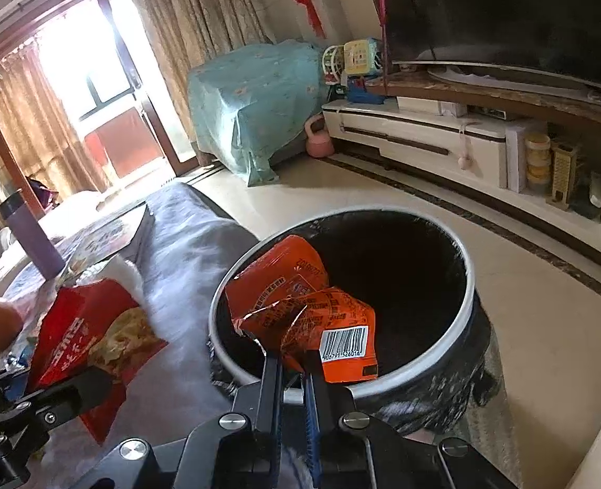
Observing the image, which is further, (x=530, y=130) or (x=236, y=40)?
(x=236, y=40)

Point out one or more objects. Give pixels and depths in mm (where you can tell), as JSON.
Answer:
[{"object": "bin", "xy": [465, 281]}, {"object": "crumpled orange wrapper", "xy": [308, 313], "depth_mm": 132}, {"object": "red bag", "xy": [82, 329]}, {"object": "TV cabinet", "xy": [439, 134], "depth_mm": 1087}, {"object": "purple bottle", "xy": [30, 234], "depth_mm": 493}]

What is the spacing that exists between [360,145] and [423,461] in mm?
1699

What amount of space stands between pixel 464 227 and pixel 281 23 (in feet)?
7.34

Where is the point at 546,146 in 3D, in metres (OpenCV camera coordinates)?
(0.764, -0.320, 0.762)

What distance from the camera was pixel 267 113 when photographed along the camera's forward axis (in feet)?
5.71

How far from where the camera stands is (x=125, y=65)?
212.9 centimetres

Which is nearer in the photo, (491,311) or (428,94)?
(491,311)

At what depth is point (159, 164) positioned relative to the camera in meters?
3.32

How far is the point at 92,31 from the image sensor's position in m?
2.33

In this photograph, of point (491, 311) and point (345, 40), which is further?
point (345, 40)

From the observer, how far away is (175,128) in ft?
8.30

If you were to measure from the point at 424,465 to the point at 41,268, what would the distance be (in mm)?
725

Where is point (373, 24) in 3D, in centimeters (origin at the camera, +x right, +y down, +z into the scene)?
(41.3, -122.2, 146.6)

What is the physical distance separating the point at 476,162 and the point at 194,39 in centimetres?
232.3

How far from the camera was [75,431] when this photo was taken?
0.20m

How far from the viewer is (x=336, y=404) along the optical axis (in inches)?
3.59

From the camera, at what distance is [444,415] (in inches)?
6.43
